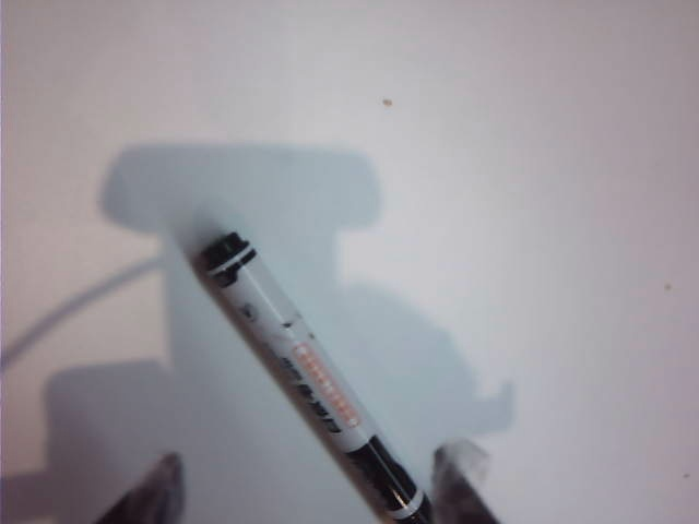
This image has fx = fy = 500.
<question>The point at column 410, row 236 or the point at column 63, row 24, farther from camera?</question>
<answer>Given the point at column 410, row 236 and the point at column 63, row 24, the farther one from the lens is the point at column 410, row 236.</answer>
<question>What's the spatial distance between the point at column 63, row 24 and the point at column 130, row 342?</question>
<answer>From the point at column 63, row 24 to the point at column 130, row 342 it is 92 millimetres.</answer>
<question>What distance is the point at column 459, row 495 from the camera at?</question>
<answer>The point at column 459, row 495 is at a depth of 83 millimetres.</answer>
<question>the point at column 623, row 67 further than 300 millimetres from cam</question>
<answer>no</answer>
<question>Could you check if the point at column 383, row 81 is closer to the camera than 80 millimetres?</question>
<answer>no</answer>
<question>Camera-to-point at column 377, row 421 range?</question>
<answer>The camera depth at the point at column 377, row 421 is 183 millimetres.</answer>
<question>Measure how far the point at column 377, row 421 and the point at column 623, row 67 are from each other.</question>
<answer>A string stretched from the point at column 377, row 421 to the point at column 623, row 67 would measure 177 millimetres.</answer>
<question>From this vantage point, how far off is the point at column 130, row 342?</question>
<answer>The point at column 130, row 342 is at a depth of 151 millimetres.</answer>
